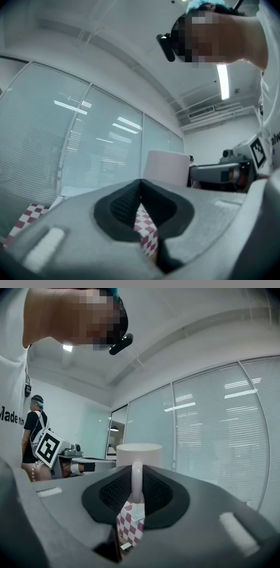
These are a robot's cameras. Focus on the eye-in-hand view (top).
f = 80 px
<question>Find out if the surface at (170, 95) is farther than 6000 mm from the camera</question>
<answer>No.</answer>
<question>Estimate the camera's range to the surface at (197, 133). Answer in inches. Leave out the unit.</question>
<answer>126.3</answer>
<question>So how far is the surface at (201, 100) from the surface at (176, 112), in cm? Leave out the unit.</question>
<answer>108.7</answer>
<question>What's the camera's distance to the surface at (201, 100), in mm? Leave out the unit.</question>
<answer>2597</answer>
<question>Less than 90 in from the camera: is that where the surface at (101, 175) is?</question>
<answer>Yes.</answer>
